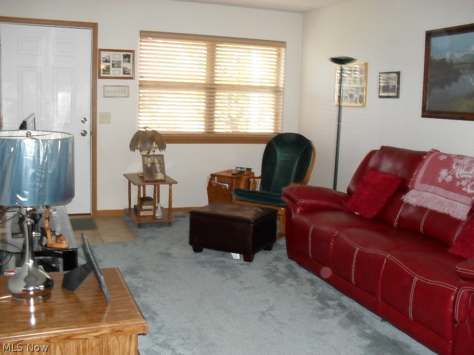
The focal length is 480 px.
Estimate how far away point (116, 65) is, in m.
5.218
